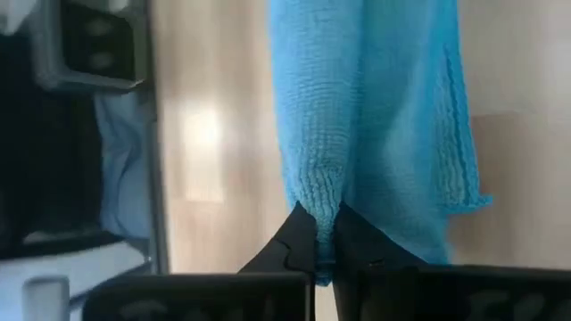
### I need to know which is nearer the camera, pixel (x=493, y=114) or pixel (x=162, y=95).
Pixel (x=493, y=114)

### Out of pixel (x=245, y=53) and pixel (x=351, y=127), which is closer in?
Pixel (x=351, y=127)

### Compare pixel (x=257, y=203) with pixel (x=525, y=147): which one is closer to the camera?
Pixel (x=525, y=147)

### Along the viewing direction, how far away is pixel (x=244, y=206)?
Approx. 13.9 centimetres

